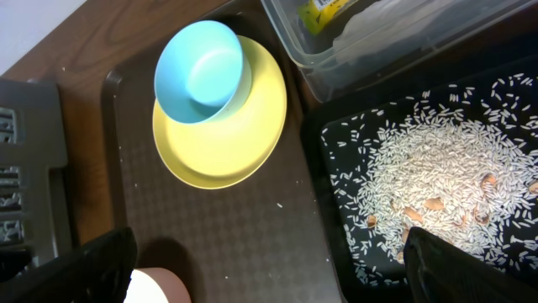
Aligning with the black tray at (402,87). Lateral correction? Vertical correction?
Right 5.0in, up 0.7in.
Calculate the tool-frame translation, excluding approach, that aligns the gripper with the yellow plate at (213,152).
Left 2.6in, down 2.7in.
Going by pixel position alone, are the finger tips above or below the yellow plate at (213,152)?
Below.
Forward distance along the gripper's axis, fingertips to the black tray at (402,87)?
7.4in.
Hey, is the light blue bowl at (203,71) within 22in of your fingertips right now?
Yep.
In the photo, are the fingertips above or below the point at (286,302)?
Above.
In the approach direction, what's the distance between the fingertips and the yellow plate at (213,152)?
9.0in.
